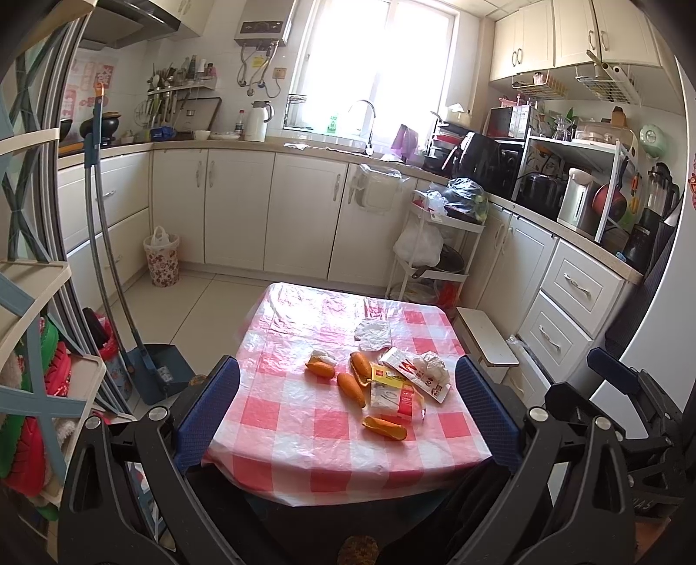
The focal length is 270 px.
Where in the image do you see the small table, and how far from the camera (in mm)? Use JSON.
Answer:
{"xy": [270, 461], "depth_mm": 296}

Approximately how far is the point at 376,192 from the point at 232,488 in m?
1.21

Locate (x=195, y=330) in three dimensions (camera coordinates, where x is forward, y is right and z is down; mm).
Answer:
(1063, -682, 219)

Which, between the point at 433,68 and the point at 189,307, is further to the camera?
the point at 433,68

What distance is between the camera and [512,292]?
1015 mm

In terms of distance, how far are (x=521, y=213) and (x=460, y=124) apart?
85.0cm

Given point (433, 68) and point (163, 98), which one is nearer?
point (163, 98)

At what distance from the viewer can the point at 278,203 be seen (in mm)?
1325

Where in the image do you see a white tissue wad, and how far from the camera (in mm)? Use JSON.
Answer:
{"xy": [323, 357], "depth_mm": 495}

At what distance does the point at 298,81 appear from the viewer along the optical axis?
4.890ft

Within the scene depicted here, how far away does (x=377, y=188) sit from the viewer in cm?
118.7

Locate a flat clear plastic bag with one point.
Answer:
[372, 332]

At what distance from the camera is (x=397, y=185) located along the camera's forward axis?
3.895 ft

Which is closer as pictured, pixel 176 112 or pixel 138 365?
pixel 138 365

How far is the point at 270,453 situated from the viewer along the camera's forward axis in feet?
1.00

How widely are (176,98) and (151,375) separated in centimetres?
176.2

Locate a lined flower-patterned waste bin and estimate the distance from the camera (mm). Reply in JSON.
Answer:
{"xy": [161, 260], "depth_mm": 1194}

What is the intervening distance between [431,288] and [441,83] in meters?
1.56

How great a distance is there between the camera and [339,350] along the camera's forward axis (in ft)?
1.80

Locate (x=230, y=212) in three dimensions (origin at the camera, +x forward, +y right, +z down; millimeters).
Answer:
(1320, -621, -376)

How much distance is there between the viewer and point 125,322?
94.7 centimetres
